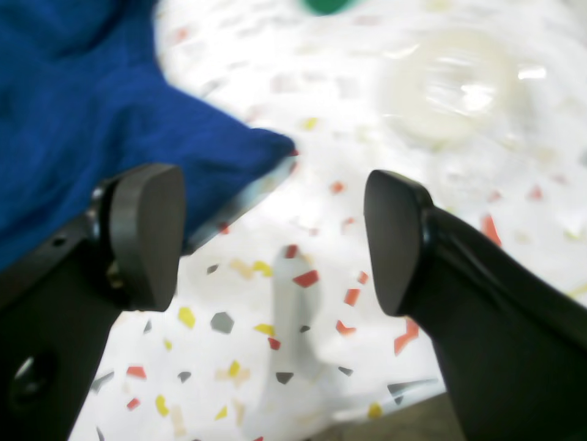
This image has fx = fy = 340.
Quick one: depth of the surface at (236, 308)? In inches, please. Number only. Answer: 7.8
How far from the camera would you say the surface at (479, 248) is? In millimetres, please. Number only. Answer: 72
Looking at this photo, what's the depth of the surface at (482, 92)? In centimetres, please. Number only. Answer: 17.3
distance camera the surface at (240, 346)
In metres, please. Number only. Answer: 0.196
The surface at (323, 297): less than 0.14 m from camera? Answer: no
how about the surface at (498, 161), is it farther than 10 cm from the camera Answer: yes
